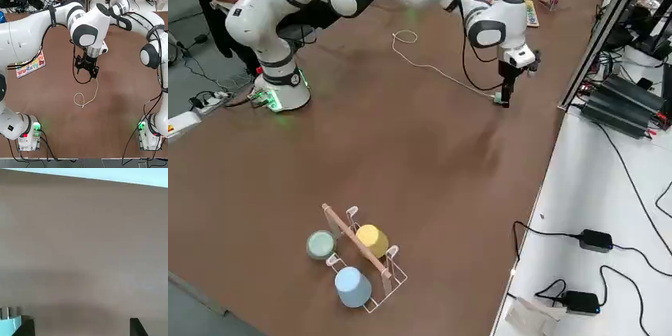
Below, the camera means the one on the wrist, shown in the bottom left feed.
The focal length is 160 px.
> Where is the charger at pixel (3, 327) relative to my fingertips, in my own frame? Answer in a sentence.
Shift 0.122 m to the left, 0.048 m down and 0.074 m forward.
